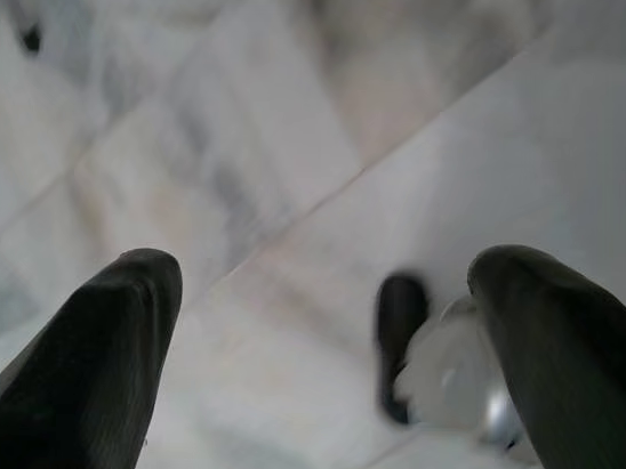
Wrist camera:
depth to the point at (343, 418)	61.7 cm.
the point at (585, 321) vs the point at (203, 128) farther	The point at (203, 128).
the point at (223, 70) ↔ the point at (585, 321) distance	64.5 cm.
